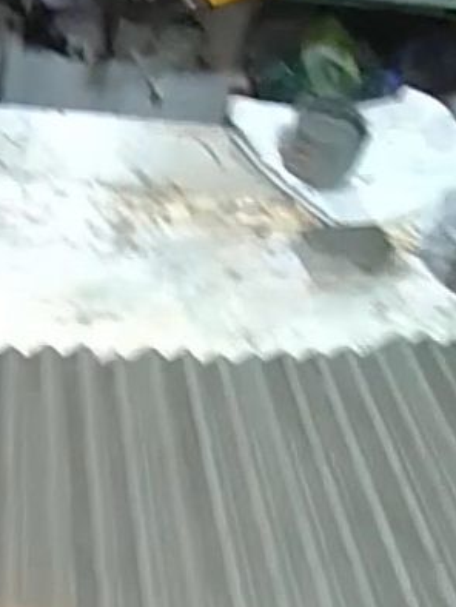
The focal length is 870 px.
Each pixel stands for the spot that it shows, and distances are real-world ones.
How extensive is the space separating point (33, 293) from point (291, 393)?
194mm

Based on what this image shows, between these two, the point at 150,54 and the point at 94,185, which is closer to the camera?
the point at 94,185

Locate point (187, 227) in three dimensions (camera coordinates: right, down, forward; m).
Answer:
(-0.033, -0.062, 0.698)

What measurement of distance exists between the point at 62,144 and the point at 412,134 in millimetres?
340

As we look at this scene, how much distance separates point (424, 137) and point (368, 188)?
0.10 meters

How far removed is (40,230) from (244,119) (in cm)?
25.7

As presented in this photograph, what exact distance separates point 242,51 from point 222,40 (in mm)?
208

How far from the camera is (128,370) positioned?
49.6 cm

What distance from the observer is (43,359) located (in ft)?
1.60

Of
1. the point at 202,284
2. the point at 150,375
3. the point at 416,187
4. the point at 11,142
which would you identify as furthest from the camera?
the point at 416,187

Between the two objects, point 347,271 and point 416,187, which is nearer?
point 347,271

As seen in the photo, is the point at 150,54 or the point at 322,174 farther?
the point at 150,54

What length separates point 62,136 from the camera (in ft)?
2.46

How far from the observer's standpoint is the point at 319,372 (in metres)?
0.54

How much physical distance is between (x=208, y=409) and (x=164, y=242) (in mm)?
213

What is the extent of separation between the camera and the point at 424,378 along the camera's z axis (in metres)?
0.54

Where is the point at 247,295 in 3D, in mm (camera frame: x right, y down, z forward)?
(14, -7, 656)

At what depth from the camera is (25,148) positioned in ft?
2.37

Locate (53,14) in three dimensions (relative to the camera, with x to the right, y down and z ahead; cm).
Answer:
(-32.9, -54.7, 156.8)

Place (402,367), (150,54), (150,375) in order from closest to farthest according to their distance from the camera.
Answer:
(150,375), (402,367), (150,54)

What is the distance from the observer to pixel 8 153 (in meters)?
0.71

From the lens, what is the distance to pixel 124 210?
692mm

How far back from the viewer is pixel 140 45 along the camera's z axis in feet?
5.25
